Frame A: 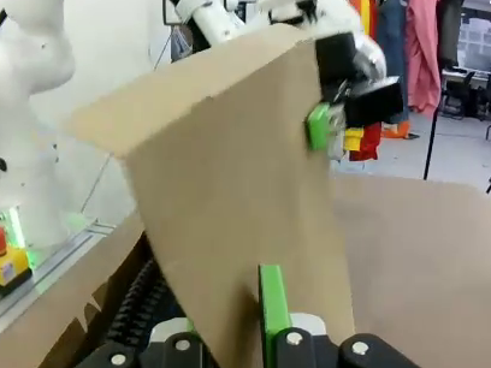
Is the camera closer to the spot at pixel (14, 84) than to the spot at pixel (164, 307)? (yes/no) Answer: No
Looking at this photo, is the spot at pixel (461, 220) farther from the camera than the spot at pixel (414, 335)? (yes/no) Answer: Yes
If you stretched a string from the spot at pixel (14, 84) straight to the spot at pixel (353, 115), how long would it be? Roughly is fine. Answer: Approx. 0.56 m
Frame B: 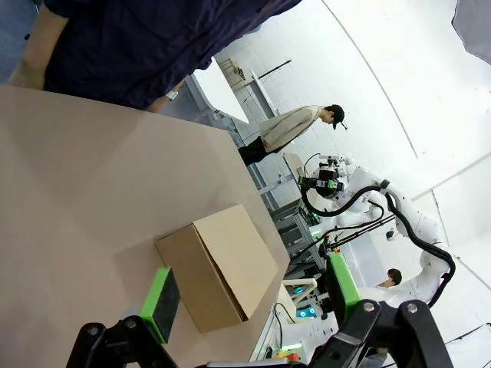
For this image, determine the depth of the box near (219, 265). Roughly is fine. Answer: Approx. 0.43 m
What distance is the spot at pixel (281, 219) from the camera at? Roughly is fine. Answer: Approx. 2.77 m
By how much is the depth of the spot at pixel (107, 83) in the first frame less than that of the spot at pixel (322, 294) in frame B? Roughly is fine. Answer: 0.88 m
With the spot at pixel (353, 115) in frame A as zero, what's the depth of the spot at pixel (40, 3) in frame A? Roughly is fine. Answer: Approx. 0.33 m
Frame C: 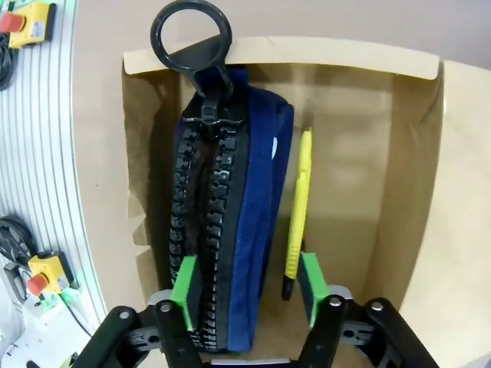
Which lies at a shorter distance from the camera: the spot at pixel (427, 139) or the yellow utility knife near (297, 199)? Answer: The spot at pixel (427, 139)
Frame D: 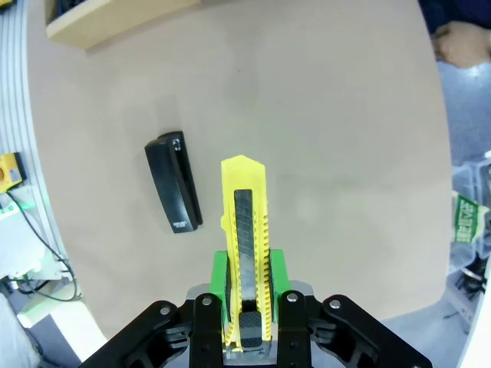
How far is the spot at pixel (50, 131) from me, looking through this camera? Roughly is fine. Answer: Approx. 0.34 m
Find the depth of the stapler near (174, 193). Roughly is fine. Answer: Approx. 0.30 m
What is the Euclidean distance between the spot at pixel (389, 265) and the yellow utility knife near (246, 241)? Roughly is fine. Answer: Approx. 0.29 m
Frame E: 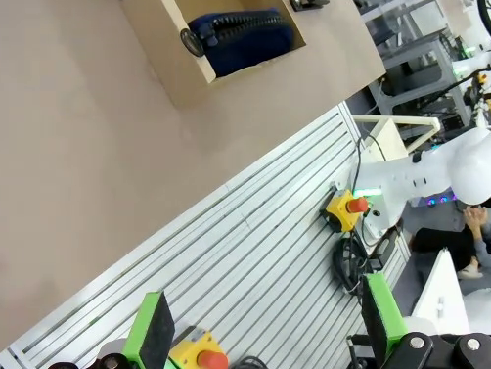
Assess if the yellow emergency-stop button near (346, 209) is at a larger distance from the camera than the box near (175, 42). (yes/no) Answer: Yes
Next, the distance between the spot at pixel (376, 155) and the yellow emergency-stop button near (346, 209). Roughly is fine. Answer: Approx. 0.36 m
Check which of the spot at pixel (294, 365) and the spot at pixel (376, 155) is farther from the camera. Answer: The spot at pixel (376, 155)
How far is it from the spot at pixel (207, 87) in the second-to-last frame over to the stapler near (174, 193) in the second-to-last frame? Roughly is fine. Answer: Approx. 0.13 m
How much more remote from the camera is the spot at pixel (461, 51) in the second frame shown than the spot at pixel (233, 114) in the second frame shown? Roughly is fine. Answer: Approx. 1.71 m
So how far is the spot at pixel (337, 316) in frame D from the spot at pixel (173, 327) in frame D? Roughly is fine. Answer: Approx. 0.06 m
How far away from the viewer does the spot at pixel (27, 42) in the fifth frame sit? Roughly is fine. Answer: Approx. 0.36 m
